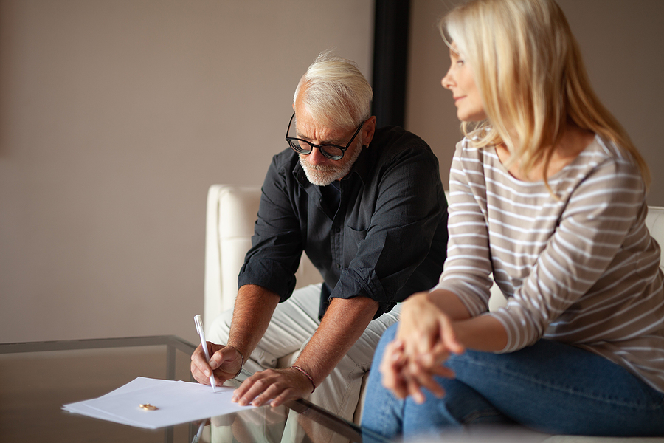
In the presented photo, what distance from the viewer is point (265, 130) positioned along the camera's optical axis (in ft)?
9.01

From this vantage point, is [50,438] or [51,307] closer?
[50,438]

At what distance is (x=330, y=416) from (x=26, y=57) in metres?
2.07

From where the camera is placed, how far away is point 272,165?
1.59 meters

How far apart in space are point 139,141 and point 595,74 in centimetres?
189

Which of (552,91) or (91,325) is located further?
(91,325)

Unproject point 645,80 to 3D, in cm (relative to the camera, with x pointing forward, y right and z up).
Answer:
(171, 99, 44)

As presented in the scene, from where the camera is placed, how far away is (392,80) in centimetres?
280

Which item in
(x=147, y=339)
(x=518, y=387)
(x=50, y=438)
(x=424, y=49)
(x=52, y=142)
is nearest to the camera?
(x=518, y=387)

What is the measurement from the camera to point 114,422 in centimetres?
87

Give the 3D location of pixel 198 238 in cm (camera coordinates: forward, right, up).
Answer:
(266, -66, -8)

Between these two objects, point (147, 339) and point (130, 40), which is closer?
point (147, 339)

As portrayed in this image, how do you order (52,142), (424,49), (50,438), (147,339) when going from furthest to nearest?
(424,49)
(52,142)
(147,339)
(50,438)

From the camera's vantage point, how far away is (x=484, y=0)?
0.79 m

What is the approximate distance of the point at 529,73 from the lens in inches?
29.7

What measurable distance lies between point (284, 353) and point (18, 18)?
1760 millimetres

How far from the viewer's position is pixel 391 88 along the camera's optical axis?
279 cm

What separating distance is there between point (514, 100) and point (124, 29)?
2118mm

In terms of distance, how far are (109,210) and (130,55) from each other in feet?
2.30

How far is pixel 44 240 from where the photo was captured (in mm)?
2344

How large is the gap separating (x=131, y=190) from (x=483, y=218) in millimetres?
1992

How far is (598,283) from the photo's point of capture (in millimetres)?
797

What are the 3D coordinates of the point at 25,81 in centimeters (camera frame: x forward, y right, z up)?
(223, -126, 58)
